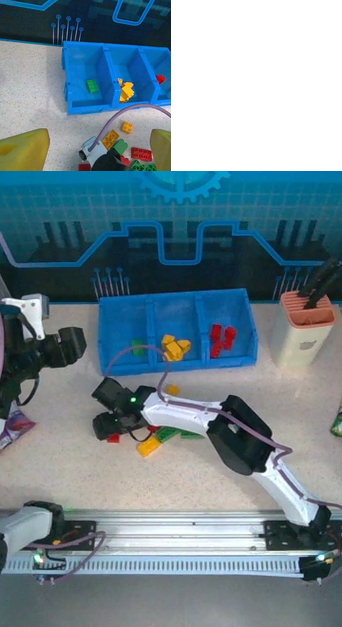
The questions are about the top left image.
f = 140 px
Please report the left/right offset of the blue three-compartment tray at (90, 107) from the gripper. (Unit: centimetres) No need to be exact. Left by 3 cm.
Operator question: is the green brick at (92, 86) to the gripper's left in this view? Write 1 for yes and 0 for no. 1
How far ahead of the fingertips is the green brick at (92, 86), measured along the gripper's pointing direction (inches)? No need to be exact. 15 in.
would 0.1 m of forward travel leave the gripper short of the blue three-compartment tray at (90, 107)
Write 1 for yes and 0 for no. 1
